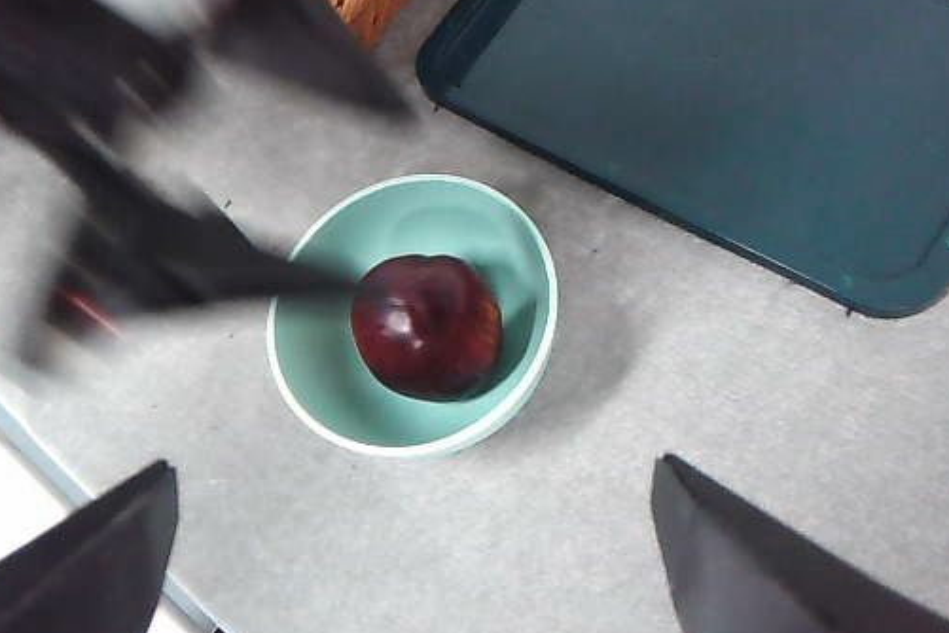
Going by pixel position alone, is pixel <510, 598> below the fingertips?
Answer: yes
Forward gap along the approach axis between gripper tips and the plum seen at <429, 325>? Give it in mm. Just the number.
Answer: 191
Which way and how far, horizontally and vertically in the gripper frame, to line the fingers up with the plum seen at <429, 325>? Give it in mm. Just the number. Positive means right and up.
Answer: [5, -61]
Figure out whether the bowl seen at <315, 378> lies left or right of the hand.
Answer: left
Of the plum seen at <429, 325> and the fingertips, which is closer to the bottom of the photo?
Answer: the fingertips
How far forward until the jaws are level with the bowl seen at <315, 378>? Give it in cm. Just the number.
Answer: 21.6
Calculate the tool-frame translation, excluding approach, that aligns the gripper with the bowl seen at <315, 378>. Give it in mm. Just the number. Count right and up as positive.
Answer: [-42, -97]
